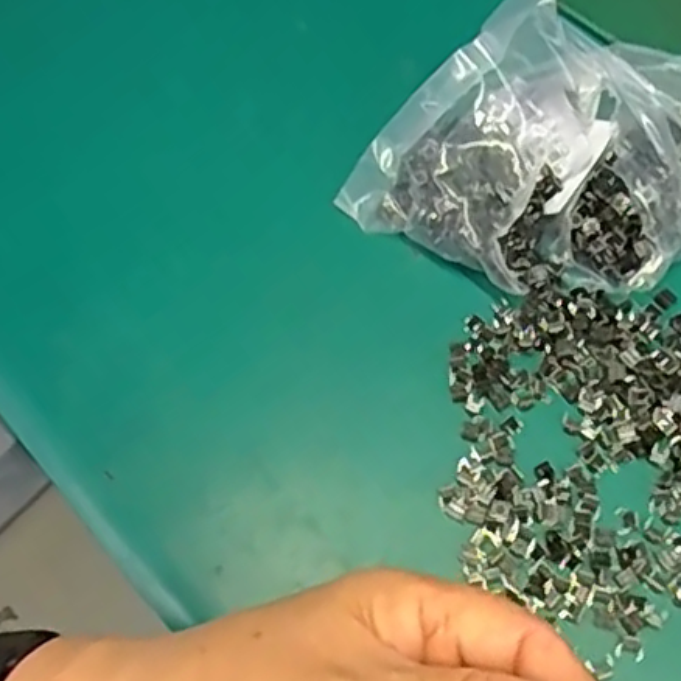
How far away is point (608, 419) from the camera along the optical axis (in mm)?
319

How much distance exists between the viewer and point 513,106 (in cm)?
33.6

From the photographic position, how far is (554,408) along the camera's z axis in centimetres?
32.6

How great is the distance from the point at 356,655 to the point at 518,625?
4.3 cm

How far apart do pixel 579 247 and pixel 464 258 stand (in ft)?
0.15

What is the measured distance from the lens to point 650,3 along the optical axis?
0.42 metres

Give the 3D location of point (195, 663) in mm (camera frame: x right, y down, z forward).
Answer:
(-37, 81, 223)

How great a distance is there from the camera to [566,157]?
348 mm

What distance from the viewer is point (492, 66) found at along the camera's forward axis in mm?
337

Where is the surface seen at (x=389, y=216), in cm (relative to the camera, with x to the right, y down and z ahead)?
(2.0, -5.1, 36.6)

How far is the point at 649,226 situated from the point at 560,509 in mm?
113

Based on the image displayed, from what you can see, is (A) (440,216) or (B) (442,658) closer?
(B) (442,658)

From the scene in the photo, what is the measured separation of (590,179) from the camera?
13.33 inches

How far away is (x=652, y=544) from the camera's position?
29.9 centimetres

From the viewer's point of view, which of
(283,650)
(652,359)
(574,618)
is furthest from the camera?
(652,359)

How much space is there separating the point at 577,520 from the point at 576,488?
1.1 centimetres

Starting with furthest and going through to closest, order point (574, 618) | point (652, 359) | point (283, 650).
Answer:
point (652, 359) → point (574, 618) → point (283, 650)

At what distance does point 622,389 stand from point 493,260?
0.07 meters

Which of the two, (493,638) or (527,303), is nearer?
(493,638)

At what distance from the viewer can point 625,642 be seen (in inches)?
11.33

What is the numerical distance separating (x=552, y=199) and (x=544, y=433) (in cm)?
9.3

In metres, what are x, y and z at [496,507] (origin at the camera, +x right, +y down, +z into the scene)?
(0.055, 0.059, 0.309)

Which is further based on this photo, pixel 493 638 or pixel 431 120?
pixel 431 120
